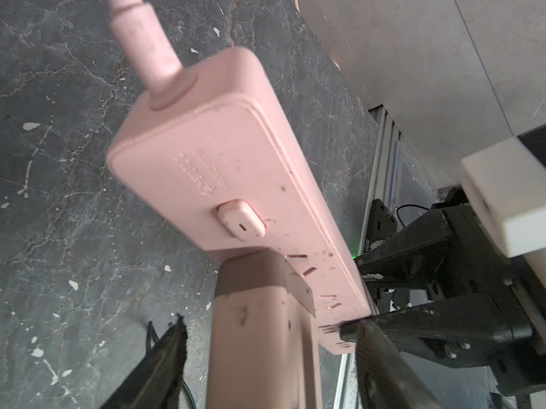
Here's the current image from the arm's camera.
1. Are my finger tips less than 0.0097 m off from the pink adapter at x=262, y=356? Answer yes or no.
No.
